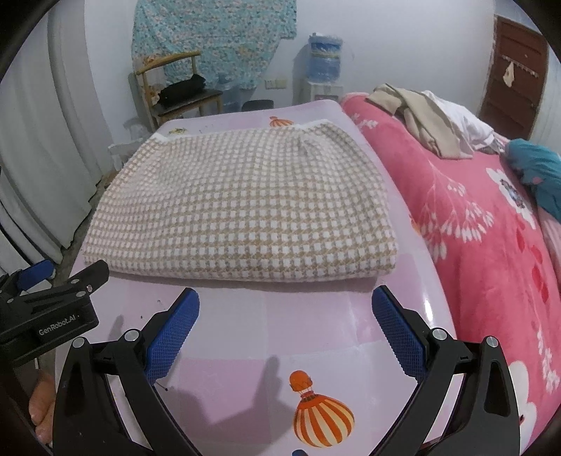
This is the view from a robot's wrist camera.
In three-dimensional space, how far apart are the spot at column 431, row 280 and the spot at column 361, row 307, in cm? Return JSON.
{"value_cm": 10.0}
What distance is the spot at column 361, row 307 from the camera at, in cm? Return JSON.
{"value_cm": 20.8}
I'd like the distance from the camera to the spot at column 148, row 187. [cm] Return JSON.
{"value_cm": 29.1}
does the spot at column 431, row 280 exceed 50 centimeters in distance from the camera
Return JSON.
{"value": false}
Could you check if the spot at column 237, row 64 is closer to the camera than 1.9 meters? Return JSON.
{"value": true}
